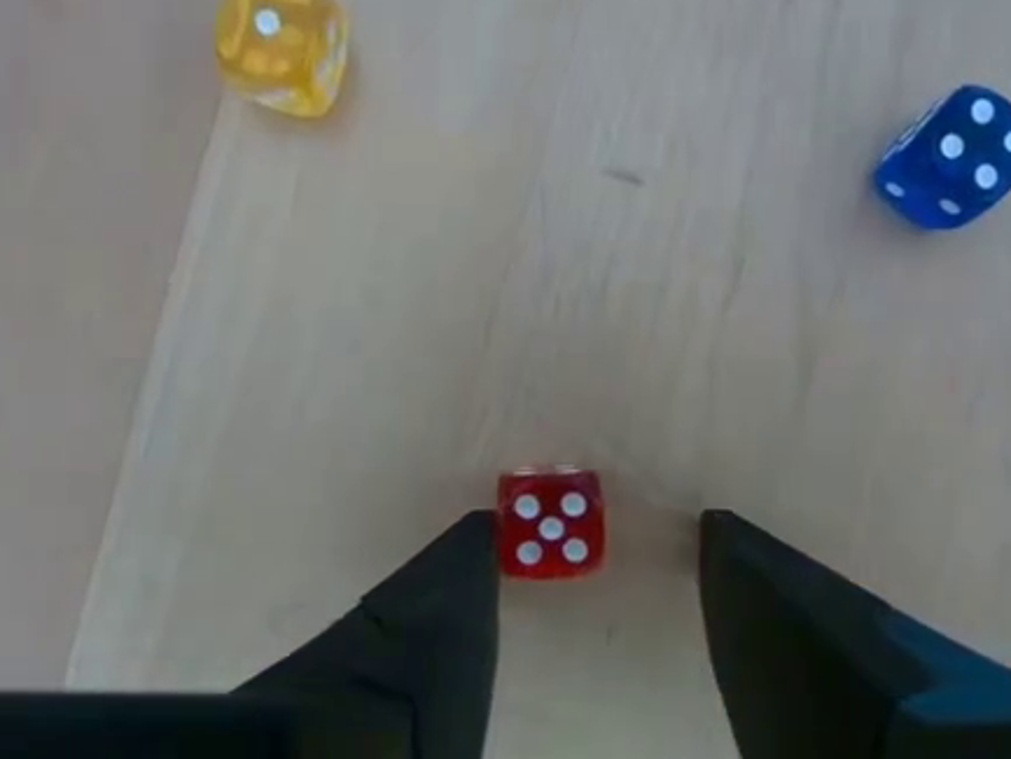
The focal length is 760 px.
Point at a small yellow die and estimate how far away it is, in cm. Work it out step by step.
Position in the image: (283, 47)
Edges: (215, 51), (346, 51)
Span in pixels = 346 - 215 = 131 px
Real span ≈ 1.7 cm
Distance = focal length · real span / span in pixels = 760 · 1.7 / 131 = 9.9 cm
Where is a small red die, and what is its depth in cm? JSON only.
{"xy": [549, 521], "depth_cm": 10.7}
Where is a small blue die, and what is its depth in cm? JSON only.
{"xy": [956, 152], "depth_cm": 9.8}
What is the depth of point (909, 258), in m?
0.113
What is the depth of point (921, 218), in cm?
10.7
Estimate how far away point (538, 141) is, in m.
0.112
